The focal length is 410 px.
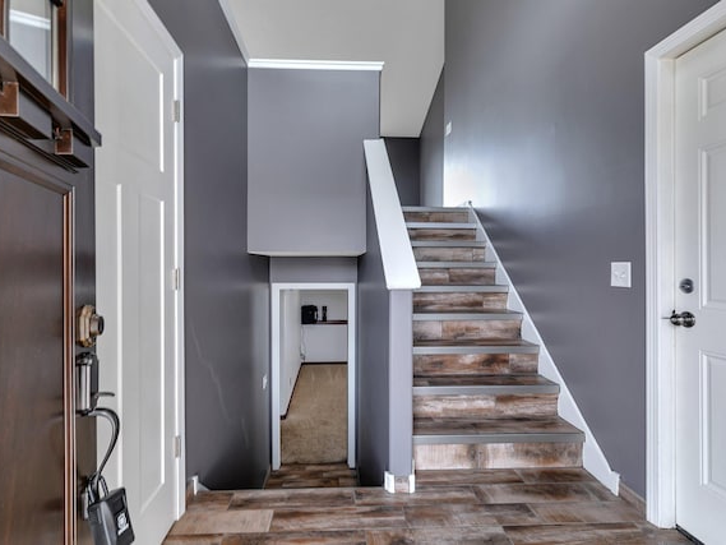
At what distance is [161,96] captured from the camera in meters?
1.60

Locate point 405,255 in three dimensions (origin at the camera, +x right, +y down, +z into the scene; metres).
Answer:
(0.20, -0.08, 1.98)

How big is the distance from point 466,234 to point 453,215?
0.35m

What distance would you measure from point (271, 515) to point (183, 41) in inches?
82.0

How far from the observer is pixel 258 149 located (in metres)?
3.27

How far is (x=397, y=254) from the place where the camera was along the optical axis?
6.53ft

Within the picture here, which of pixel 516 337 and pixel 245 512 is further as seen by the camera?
pixel 516 337

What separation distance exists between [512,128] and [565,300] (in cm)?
147

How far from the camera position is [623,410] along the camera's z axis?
1865 millimetres

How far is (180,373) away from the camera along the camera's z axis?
1728mm

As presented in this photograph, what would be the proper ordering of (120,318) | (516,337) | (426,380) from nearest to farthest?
1. (120,318)
2. (426,380)
3. (516,337)

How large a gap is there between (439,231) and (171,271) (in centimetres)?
258

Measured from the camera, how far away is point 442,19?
491cm

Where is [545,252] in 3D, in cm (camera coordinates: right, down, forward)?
(112, -13, 257)

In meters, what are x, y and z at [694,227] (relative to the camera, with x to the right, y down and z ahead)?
(1.26, -0.17, 1.60)

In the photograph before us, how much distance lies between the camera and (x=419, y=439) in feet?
6.59

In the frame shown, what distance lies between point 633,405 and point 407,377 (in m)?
0.97

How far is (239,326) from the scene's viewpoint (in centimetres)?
285

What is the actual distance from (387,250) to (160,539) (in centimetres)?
149

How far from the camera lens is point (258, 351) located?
365 centimetres

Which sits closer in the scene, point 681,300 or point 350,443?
point 681,300

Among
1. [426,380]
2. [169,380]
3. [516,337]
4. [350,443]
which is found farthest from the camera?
[350,443]

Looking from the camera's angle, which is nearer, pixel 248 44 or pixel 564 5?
pixel 564 5
